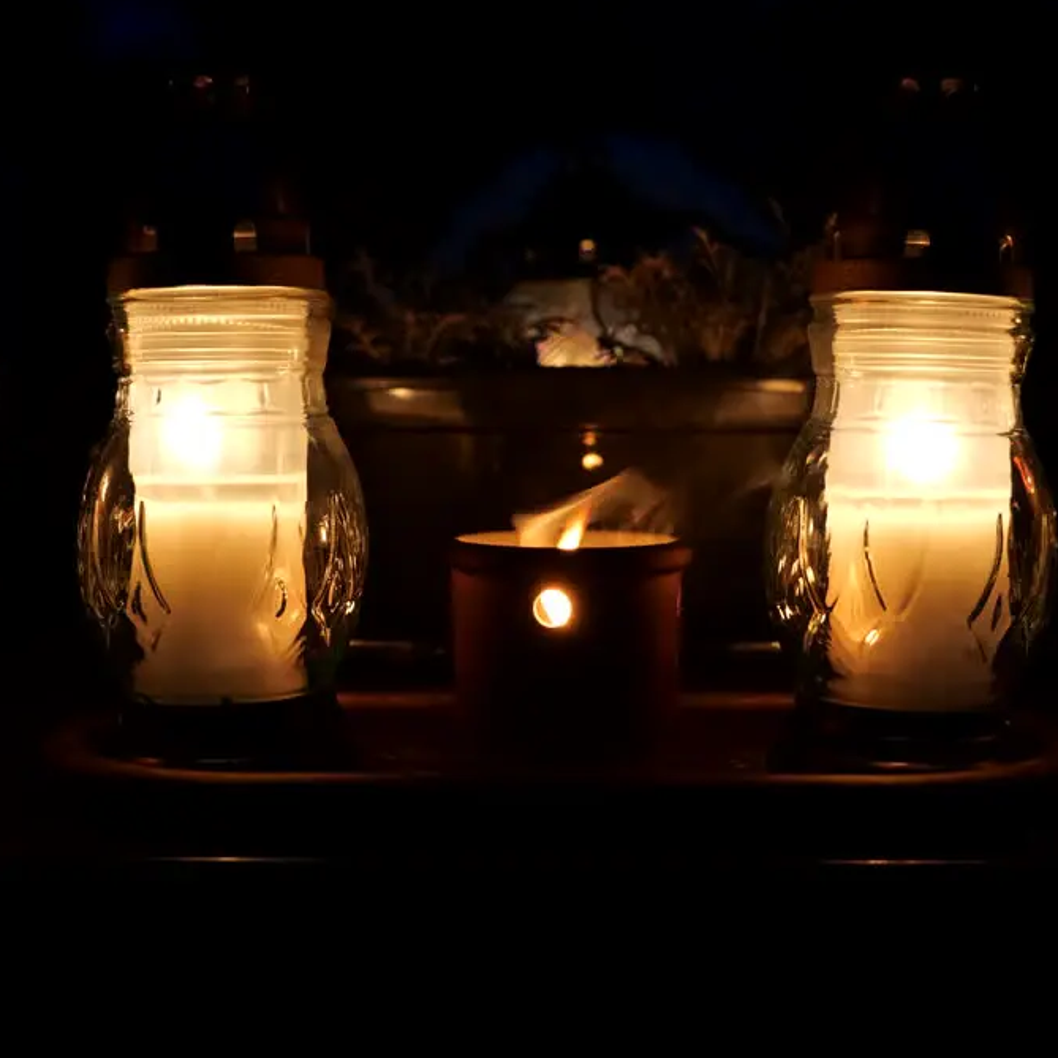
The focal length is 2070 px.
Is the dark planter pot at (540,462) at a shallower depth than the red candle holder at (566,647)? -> nope
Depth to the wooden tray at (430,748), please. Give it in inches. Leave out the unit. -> 31.4
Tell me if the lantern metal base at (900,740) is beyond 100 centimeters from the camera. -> nope
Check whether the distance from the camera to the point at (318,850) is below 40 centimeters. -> nope
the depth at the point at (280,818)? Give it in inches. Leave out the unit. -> 28.4
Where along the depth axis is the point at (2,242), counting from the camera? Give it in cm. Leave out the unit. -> 100.2
